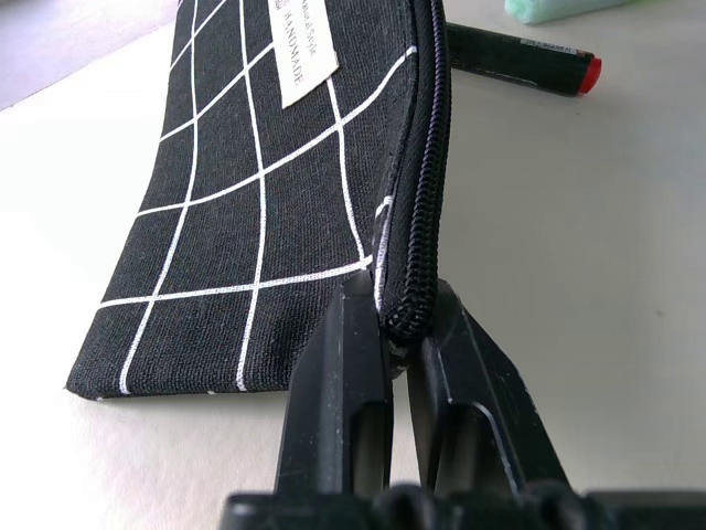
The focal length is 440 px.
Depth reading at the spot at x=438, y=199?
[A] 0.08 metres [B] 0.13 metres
A
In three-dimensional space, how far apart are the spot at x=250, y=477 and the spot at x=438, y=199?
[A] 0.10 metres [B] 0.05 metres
A
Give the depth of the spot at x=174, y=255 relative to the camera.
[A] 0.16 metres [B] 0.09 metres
A
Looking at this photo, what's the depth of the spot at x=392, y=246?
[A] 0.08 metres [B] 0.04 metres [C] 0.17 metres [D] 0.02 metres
A
